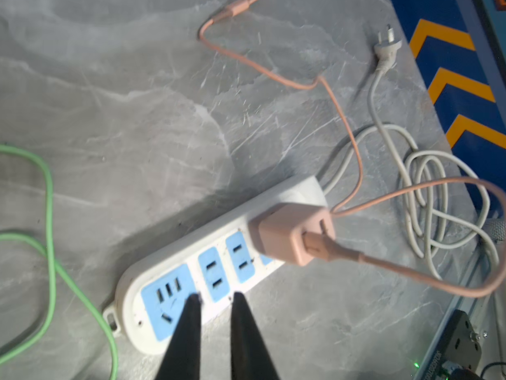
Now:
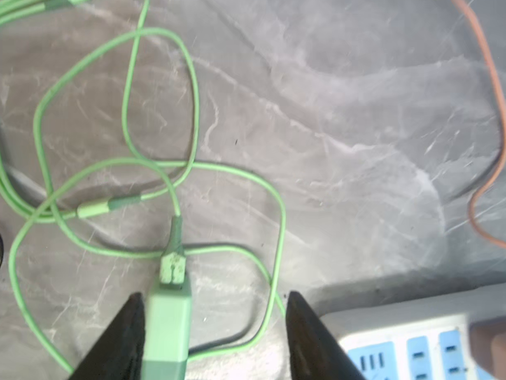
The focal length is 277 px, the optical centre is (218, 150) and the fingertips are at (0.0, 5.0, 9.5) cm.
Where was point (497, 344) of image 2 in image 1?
[262, 228]
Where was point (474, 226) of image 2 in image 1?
[252, 143]
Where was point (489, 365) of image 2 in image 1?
[262, 248]
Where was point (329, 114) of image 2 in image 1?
[94, 65]
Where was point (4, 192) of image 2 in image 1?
out of view
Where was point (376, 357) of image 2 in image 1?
[173, 283]
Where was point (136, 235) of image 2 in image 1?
out of view
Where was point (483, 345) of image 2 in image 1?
[256, 233]
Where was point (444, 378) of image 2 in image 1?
[236, 275]
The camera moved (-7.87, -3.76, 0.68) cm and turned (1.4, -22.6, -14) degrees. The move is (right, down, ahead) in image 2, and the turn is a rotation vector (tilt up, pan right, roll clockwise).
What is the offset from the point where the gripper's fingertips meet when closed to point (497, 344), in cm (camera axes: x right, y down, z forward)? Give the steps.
In image 1: (262, 228)
Lens distortion: small
Corrected for the turn = (262, 228) rotated by (-1.4, 22.6, 14) degrees = (362, 271)
Parallax in x = 362 - 497 = -135 px
Pixels from centre = 362 - 218 = 144 px
Depth = (focal length × move right - pixels from centre × move ahead) / parallax = (277 × (-7.87) - 144 × 0.68) / (-135) = (-2179.99 - 97.92) / (-135) = -2277.91 / (-135) = 16.9 cm
Right of the camera ≈ 17.1 cm
Down from the camera ≈ 11.1 cm
From the fingertips = (right, down, depth) - fingertips = (17.1, 11.1, 16.9) - (0.0, 5.0, 9.5) = (17.1, 6.1, 7.4) cm
Between the fingers? no
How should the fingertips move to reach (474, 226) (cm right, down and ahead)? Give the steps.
In image 1: (252, 143)
Lens distortion: small
Corrected for the turn = (252, 143) rotated by (-1.4, 22.6, 14) degrees = (374, 174)
Parallax in x = 374 - 474 = -100 px
Pixels from centre = 374 - 218 = 156 px
Depth = (focal length × move right - pixels from centre × move ahead) / parallax = (277 × (-7.87) - 156 × 0.68) / (-100) = (-2179.99 - 106.08) / (-100) = -2286.07 / (-100) = 22.9 cm
Right of the camera ≈ 21.2 cm
Down from the camera ≈ 5.9 cm
From the fingertips = (right, down, depth) - fingertips = (21.2, 5.9, 22.9) - (0.0, 5.0, 9.5) = (21.2, 0.9, 13.4) cm
Between the fingers? no
